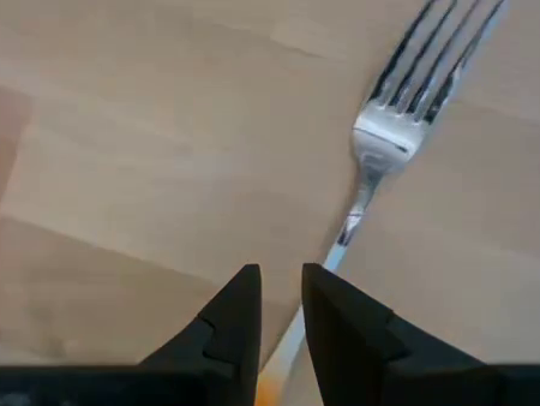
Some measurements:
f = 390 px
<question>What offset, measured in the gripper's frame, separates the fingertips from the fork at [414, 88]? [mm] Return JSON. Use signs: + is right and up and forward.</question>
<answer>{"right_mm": 53, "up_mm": 50, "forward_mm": 61}</answer>
